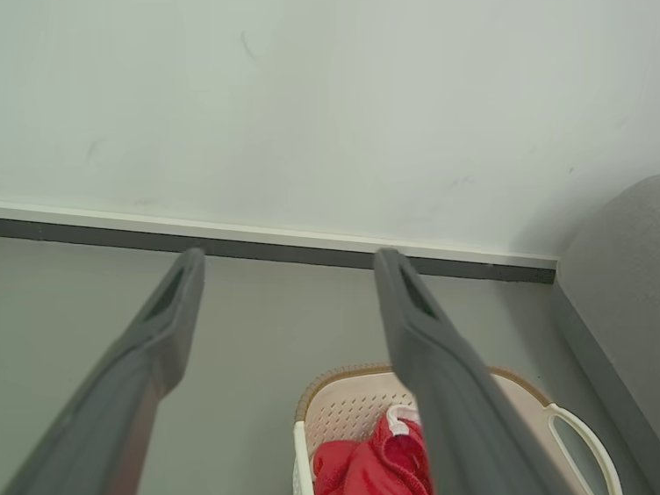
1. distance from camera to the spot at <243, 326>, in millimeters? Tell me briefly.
The spot at <243, 326> appears at a camera distance of 679 mm.
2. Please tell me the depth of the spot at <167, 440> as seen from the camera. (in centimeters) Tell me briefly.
In camera coordinates, the spot at <167, 440> has a depth of 51.3 cm.
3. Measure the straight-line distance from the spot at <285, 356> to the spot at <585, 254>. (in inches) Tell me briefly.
The real-world distance between the spot at <285, 356> and the spot at <585, 254> is approximately 20.2 in.
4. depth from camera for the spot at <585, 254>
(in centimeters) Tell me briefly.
The depth of the spot at <585, 254> is 72.5 cm.
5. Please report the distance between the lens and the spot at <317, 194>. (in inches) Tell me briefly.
Measured from the camera, the spot at <317, 194> is 28.8 in away.
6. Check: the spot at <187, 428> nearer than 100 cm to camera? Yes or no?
yes
